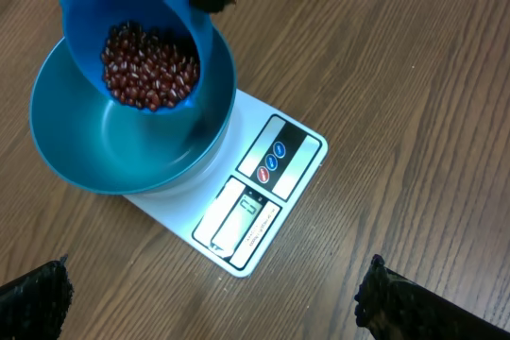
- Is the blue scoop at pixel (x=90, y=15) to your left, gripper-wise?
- Yes.
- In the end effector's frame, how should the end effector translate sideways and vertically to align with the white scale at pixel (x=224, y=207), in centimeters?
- Right: 0.4 centimeters / down: 8.0 centimeters.
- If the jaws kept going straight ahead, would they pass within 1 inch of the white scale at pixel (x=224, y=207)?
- No.
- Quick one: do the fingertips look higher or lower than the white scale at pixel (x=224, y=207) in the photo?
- Lower.
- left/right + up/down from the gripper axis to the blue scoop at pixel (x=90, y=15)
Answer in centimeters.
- Left: 8.0 centimeters / up: 7.6 centimeters.
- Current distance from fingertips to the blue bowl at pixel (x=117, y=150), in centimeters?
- ~22.6 centimeters.
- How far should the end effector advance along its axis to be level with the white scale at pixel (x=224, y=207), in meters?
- ~0.165 meters.
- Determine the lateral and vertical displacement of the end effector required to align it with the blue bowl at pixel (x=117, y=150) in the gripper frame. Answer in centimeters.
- Left: 9.8 centimeters / down: 3.9 centimeters.
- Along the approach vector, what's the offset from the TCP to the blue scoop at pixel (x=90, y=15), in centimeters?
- ~14.1 centimeters.
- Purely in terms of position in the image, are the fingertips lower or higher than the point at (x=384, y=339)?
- Higher.
